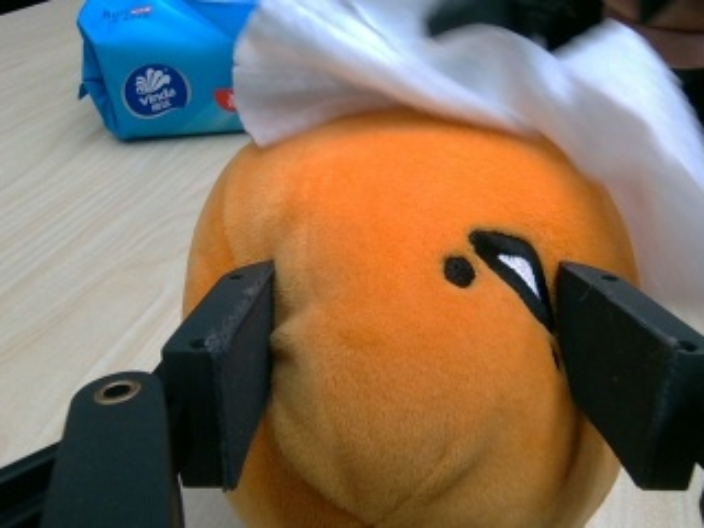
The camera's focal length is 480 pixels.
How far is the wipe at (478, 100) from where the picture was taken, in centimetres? approximately 11.1 centimetres
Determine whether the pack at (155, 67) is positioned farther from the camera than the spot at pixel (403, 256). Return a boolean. true
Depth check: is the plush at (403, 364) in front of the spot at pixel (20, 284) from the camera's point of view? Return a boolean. true
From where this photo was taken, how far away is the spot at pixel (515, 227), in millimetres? approximately 88 millimetres
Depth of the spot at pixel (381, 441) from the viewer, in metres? approximately 0.073 metres
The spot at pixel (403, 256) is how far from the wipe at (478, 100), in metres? approximately 0.052 metres
